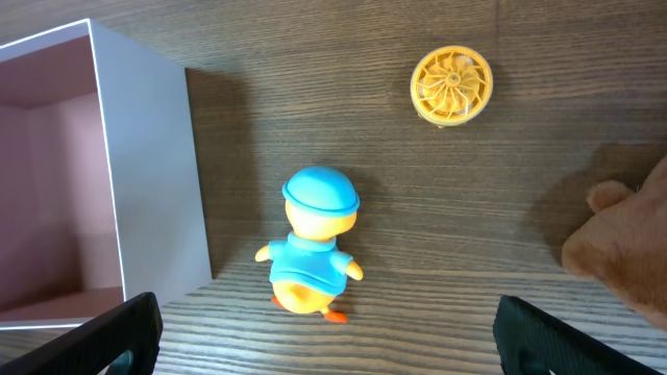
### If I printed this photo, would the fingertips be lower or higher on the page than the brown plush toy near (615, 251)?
lower

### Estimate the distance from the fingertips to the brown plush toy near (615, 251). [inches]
around 6.8 in

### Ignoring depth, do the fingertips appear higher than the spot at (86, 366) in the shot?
yes

